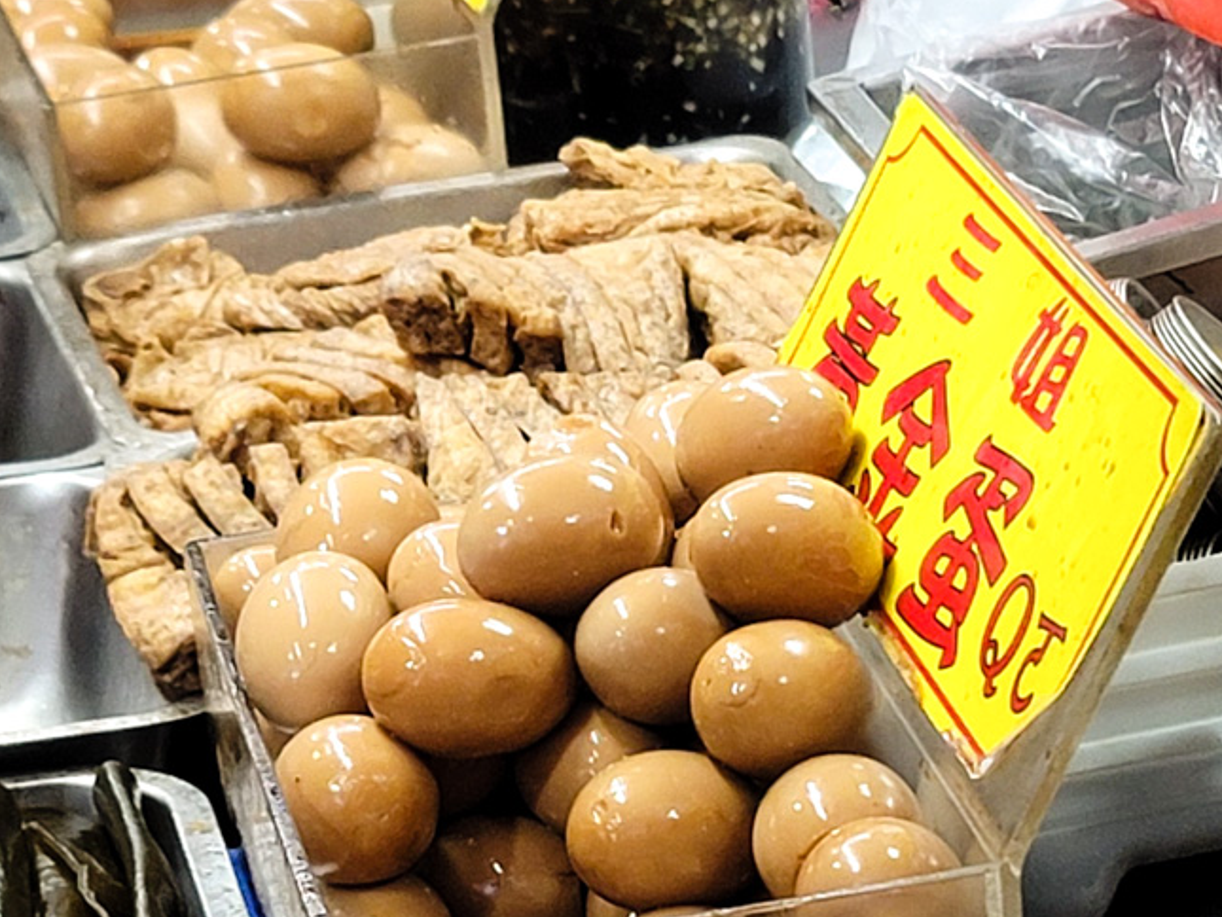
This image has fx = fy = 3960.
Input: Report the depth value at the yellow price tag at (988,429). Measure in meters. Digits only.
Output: 1.083
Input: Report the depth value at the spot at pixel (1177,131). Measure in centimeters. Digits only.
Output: 156.3
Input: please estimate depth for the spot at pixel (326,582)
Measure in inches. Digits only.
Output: 43.6
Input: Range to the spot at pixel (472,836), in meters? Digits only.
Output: 1.080
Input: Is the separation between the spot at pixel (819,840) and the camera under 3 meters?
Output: Yes
